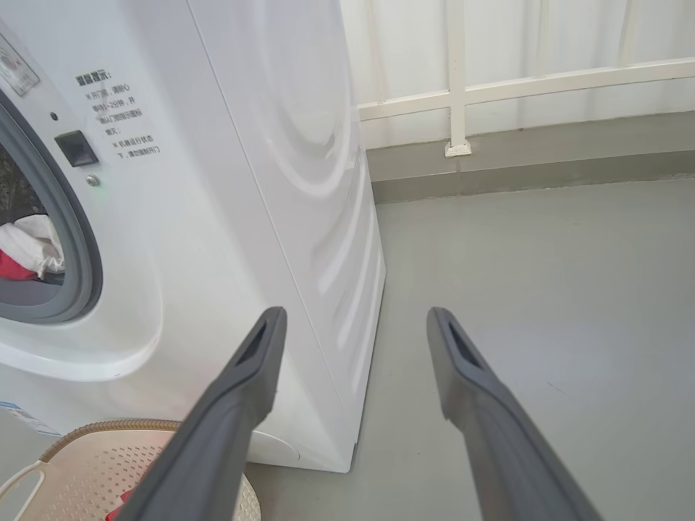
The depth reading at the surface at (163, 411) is 431 millimetres.
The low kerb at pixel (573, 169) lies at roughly 962 millimetres from the camera.
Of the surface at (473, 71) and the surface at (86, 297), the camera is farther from the surface at (473, 71).
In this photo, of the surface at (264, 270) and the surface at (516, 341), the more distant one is the surface at (516, 341).
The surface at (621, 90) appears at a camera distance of 1079 millimetres.
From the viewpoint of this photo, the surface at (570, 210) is 899 millimetres away.
